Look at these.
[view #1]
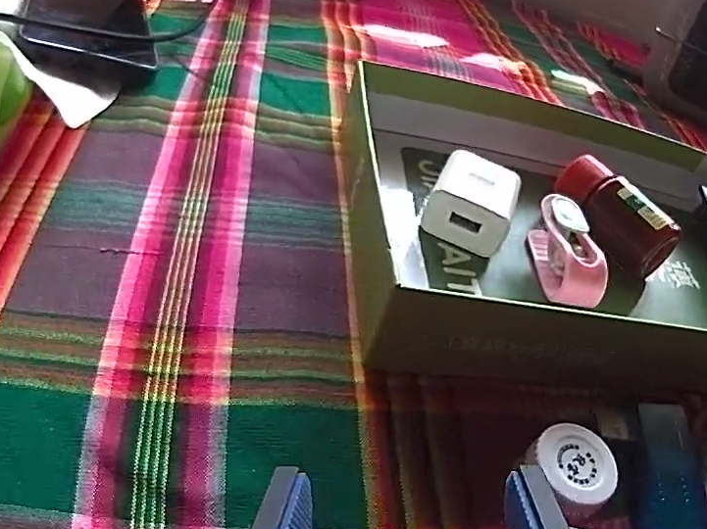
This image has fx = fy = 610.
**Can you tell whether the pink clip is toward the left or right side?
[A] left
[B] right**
[B] right

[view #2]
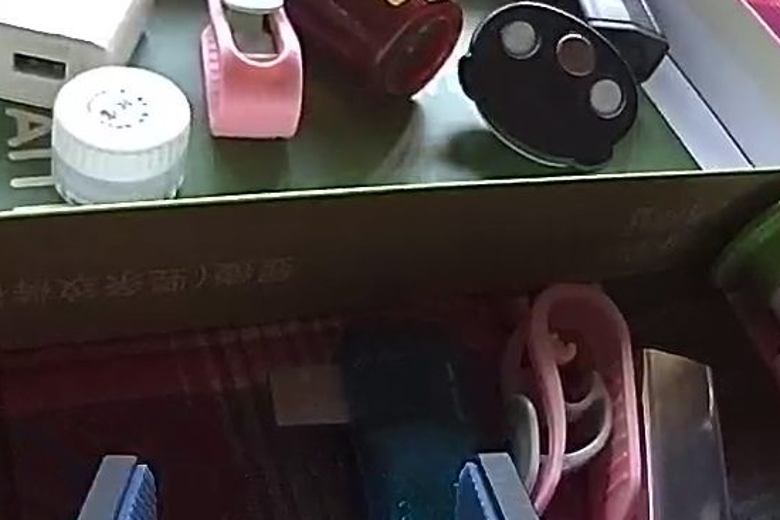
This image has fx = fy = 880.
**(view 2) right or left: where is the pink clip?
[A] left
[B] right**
[A] left

